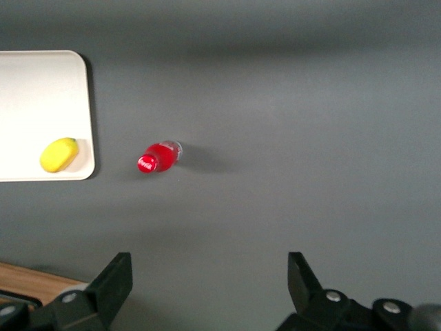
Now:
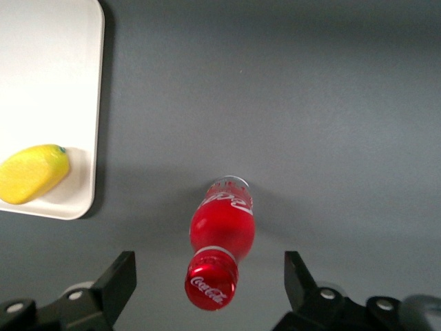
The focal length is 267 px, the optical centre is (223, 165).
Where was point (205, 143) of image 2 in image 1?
[152, 124]
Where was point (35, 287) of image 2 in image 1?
[68, 224]
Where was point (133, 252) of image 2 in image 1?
on the gripper
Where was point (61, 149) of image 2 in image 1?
[73, 139]
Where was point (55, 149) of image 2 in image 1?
[70, 139]
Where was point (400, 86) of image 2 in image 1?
[249, 79]
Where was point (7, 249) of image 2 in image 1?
[49, 204]
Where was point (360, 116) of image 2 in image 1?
[231, 97]
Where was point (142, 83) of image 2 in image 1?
[112, 96]
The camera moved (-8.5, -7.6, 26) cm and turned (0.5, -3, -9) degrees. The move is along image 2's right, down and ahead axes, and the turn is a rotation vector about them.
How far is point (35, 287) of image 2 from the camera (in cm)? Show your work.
In image 1: (68, 224)
Lens distortion: small
Corrected for the turn = (68, 224) rotated by (-0.5, 3, 9) degrees = (79, 201)
Shift in y = 201 - 287 = -86 px
Pixels from centre = 201 - 165 = 36 px
Depth = (focal length · move down - pixels from centre · move ahead) / shift = (267 · (-7.6) - 36 · 26) / (-86) = (-2029.2 - 936) / (-86) = -2965.2 / (-86) = 34.5 cm
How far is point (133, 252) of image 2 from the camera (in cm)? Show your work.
In image 1: it moves with the camera, so can't triangulate
Depth by eye ≈ 14.7 cm
